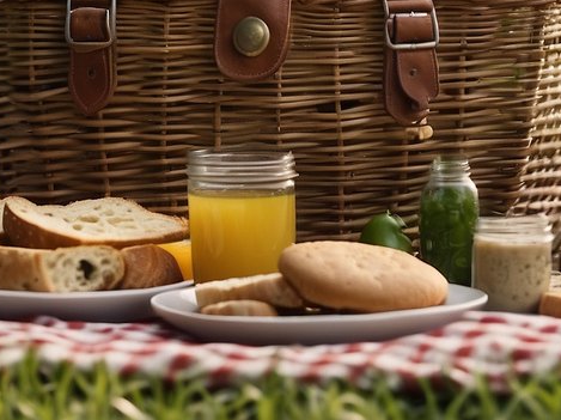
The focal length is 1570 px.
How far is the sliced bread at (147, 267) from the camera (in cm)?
282.4
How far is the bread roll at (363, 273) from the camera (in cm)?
254.3
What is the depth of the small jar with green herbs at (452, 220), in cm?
287.5
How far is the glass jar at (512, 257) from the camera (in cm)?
273.2
